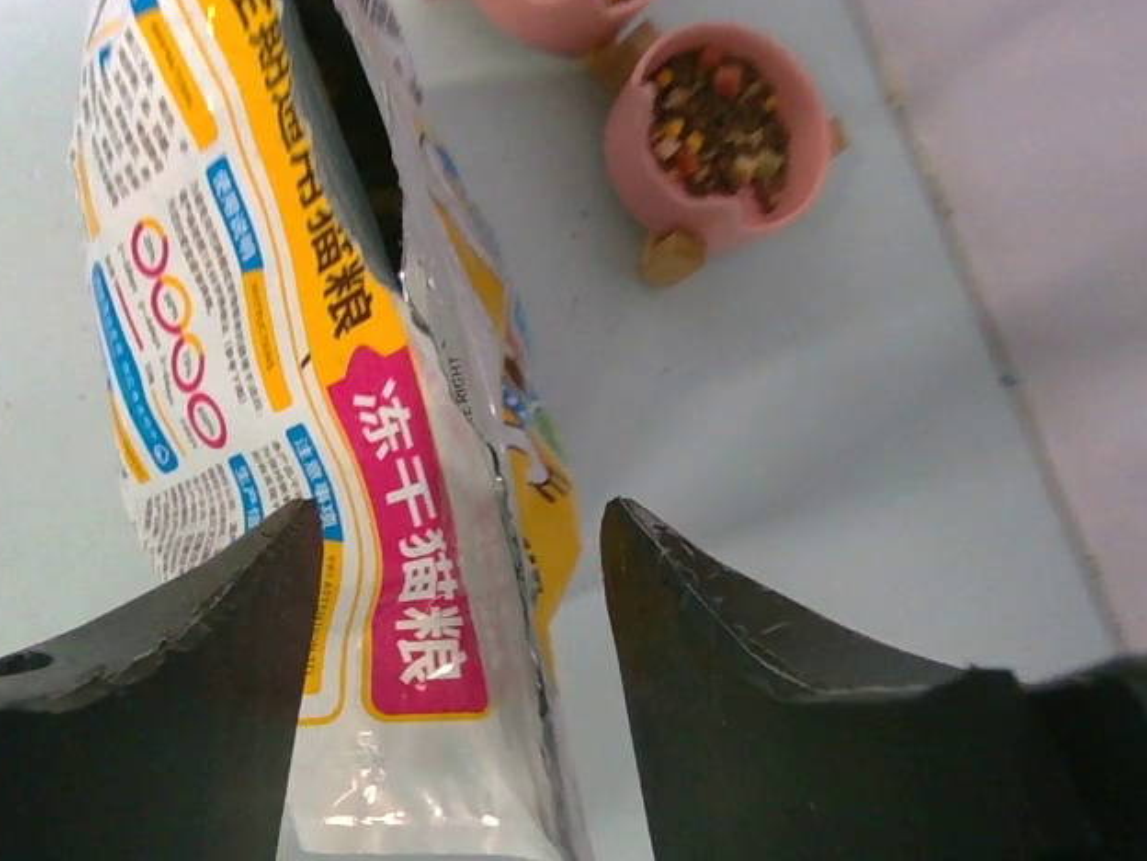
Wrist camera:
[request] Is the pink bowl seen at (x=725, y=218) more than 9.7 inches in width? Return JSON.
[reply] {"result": false}
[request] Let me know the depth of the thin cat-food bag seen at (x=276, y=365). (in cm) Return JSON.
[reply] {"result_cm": 21.2}
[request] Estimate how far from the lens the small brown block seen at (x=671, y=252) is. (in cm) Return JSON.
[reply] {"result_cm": 43.5}
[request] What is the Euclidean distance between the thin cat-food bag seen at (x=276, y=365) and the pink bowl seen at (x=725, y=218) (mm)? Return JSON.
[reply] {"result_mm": 298}
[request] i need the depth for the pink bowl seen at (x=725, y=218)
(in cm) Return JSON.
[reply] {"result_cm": 42.2}
